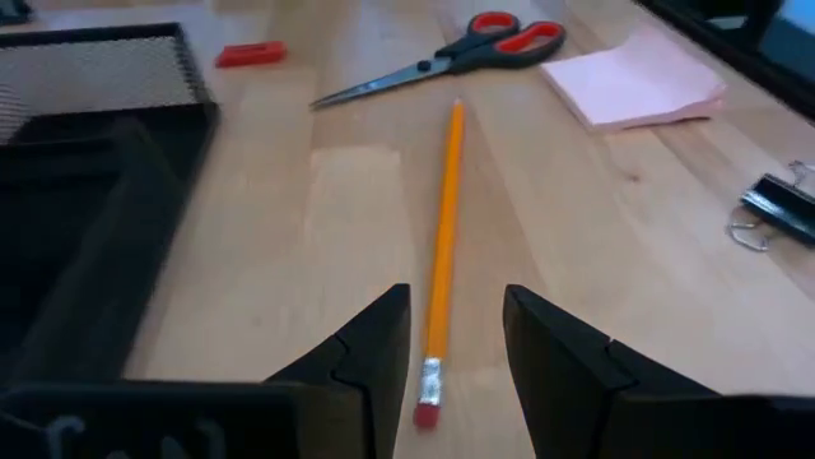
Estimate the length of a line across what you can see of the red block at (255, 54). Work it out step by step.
Real size ≈ 4.8 cm
Edges: (217, 58), (287, 51)
Apparent size = √((287 − 217)² + (58 − 51)²) = 70 px
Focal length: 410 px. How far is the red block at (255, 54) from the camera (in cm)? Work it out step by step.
Depth = focal length × real size ÷ apparent size = 410 × 4.8 ÷ 70 = 28.1 cm
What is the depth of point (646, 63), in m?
0.258
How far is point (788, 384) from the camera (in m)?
0.130
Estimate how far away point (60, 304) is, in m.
0.114
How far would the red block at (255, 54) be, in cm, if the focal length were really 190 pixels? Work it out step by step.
Depth = focal length × real size ÷ apparent size = 190 × 4.8 ÷ 70 = 13.0 cm
